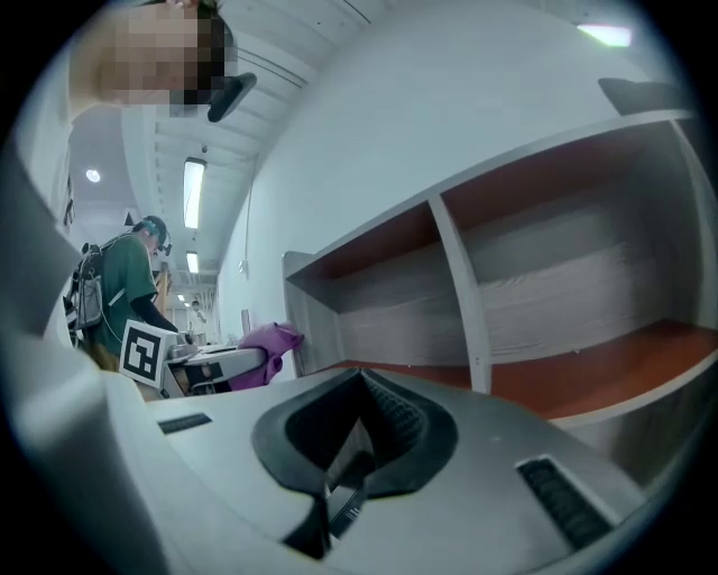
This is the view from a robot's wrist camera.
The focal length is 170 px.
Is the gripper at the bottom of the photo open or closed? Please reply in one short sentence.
The gripper appears to be closed, with its jaws meeting at the tip.
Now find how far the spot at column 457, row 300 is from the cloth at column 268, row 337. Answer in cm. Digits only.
28.3
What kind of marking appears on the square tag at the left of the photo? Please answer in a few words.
A black-and-white fiducial marker pattern
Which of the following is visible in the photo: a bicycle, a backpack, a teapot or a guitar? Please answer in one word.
Backpack
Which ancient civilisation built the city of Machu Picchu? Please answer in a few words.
The Inca civilisation
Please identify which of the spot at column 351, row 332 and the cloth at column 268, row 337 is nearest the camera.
cloth at column 268, row 337
